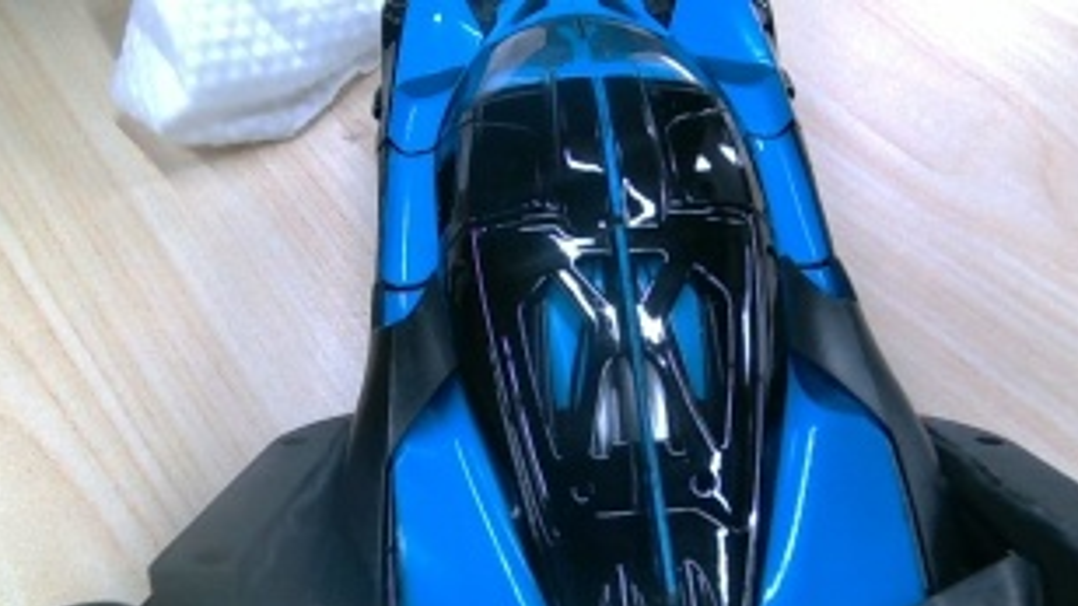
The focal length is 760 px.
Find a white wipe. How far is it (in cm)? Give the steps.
Position in the image: (236, 64)
Endpoints: (117, 71), (365, 71)
Apparent size = 365 - 117 = 248 px
Real size ≈ 4.6 cm
Depth = focal length · real size / apparent size = 760 · 4.6 / 248 = 14.1 cm
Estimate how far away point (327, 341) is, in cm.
12.5
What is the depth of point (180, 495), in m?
0.112
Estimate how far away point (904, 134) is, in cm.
14.8
